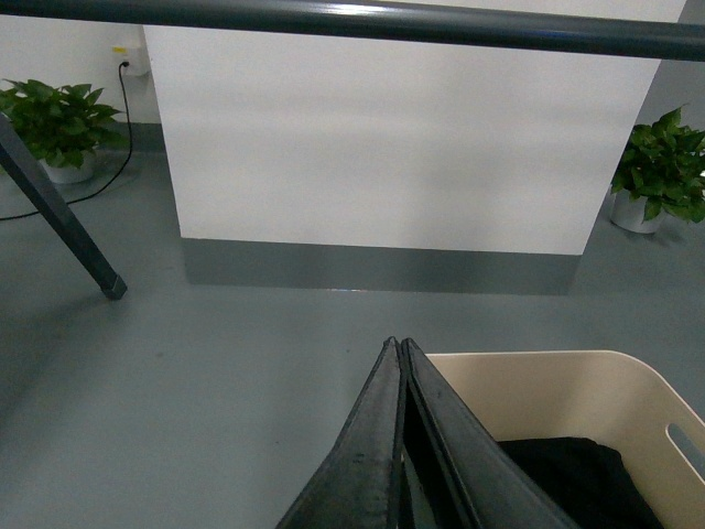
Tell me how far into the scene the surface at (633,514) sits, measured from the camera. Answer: The depth of the surface at (633,514) is 539 mm.
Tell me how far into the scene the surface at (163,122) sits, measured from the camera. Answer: The depth of the surface at (163,122) is 814 mm.
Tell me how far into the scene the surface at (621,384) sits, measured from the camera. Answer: The depth of the surface at (621,384) is 571 mm.
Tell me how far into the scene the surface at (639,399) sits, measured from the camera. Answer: The depth of the surface at (639,399) is 559 mm.
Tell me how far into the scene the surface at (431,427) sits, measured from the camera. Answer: The depth of the surface at (431,427) is 73 mm.
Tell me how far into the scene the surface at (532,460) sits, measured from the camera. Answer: The depth of the surface at (532,460) is 605 mm.
